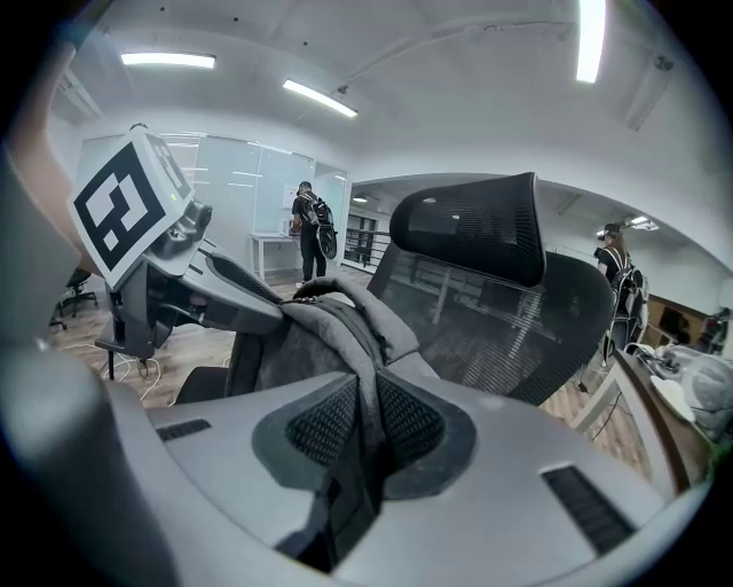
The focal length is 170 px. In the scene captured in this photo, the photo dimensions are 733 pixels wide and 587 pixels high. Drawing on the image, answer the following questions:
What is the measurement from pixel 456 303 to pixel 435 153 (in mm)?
3414

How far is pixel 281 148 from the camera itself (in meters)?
2.566

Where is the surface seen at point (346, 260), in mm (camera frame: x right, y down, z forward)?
(-703, -763, 4806)

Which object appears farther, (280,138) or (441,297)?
(280,138)

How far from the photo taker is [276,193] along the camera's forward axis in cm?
285.1

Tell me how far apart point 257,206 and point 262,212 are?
152mm

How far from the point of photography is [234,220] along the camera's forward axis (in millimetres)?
2481

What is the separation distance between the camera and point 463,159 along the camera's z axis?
224.0cm

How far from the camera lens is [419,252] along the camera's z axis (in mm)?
394

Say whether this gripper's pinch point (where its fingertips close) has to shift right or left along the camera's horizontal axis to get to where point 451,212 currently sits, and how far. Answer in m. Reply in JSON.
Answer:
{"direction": "right", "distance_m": 0.163}

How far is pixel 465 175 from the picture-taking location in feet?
7.736

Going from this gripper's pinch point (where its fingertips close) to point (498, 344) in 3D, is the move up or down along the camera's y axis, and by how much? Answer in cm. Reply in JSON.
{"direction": "down", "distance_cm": 3.5}

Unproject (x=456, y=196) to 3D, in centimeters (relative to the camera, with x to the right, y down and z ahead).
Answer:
(16.9, -18.1, 30.1)

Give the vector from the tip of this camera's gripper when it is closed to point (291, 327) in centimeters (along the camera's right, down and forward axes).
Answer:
(-6.8, -1.6, 4.6)

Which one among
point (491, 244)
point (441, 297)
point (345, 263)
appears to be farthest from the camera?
point (345, 263)

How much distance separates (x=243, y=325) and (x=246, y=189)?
11.867 feet

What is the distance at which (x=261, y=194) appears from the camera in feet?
8.734

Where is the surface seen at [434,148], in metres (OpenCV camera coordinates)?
(1.128, -2.491, 2.501)

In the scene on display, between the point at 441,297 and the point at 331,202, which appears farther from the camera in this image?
the point at 331,202

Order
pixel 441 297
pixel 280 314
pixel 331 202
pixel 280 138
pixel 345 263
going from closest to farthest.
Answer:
pixel 280 314 < pixel 441 297 < pixel 280 138 < pixel 331 202 < pixel 345 263

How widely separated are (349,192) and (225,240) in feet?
9.772

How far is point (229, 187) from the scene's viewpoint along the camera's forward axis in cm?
222.8

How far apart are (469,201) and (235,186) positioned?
11.867 ft

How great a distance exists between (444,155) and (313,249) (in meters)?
2.710

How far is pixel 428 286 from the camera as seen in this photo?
378mm

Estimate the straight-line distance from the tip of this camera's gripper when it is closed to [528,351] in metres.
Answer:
0.244

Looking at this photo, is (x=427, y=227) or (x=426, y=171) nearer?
(x=427, y=227)
